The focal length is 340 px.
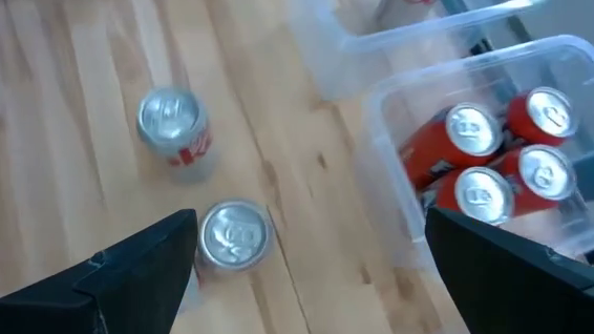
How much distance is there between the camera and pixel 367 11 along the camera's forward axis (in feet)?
1.67

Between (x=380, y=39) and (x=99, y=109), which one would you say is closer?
(x=380, y=39)

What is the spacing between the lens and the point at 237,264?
0.27 metres

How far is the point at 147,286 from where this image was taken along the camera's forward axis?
0.07 meters

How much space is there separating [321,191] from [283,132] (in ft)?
0.29

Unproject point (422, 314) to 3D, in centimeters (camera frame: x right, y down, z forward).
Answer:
(14.3, 16.8, 38.9)

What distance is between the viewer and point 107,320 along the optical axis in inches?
2.41

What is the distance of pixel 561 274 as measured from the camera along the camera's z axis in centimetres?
6.8

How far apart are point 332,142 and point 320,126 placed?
2.5 centimetres

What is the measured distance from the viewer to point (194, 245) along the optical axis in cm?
10.3

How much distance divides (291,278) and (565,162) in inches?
11.74

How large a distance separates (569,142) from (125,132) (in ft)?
1.63

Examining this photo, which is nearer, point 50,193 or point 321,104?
point 50,193

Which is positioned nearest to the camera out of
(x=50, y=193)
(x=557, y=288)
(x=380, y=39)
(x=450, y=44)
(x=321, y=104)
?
(x=557, y=288)

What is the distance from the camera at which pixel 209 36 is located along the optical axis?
0.45m

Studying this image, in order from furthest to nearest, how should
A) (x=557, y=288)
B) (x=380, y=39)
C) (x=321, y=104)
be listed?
1. (x=321, y=104)
2. (x=380, y=39)
3. (x=557, y=288)

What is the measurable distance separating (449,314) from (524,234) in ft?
0.49

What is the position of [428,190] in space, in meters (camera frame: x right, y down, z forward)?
(0.137, 0.025, 0.359)

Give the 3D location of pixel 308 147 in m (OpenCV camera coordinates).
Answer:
(0.013, -0.024, 0.428)

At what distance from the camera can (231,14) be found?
18.48 inches

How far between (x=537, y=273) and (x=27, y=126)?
0.48 m

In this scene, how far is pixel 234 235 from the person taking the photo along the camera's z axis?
26.9cm
